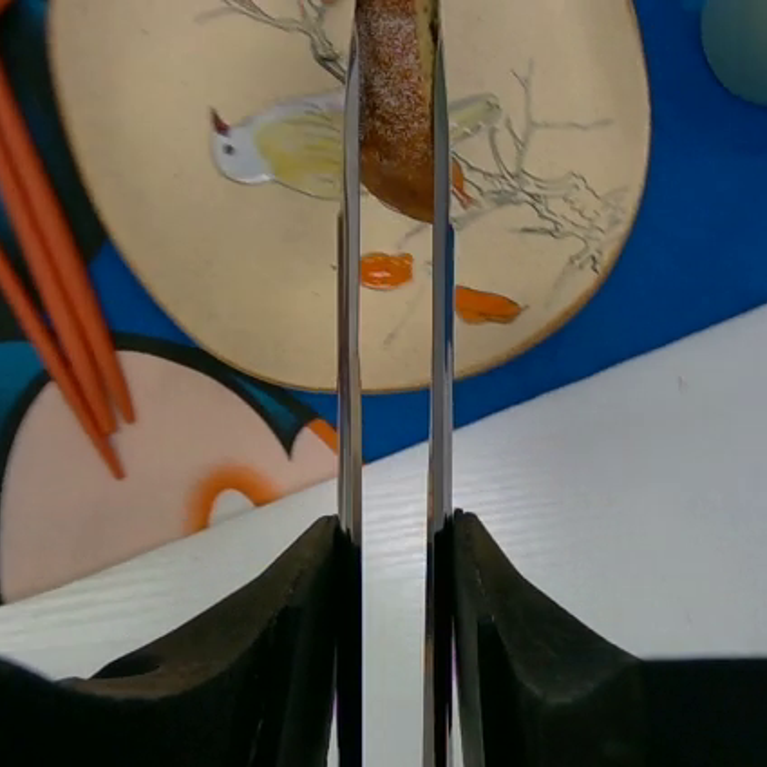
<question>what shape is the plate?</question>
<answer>it's a rounded, slightly irregular oval.</answer>
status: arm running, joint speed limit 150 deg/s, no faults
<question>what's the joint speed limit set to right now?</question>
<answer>150 deg/s</answer>
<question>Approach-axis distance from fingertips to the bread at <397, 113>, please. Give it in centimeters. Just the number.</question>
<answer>6.6</answer>
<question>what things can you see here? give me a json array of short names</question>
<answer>["plate", "brown bread-like item", "orange sticks", "small orange pieces", "colourful mat", "white tabletop", "gripper"]</answer>
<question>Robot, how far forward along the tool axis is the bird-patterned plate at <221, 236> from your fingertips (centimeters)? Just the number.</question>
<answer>12.8</answer>
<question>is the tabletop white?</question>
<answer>yes, it's white</answer>
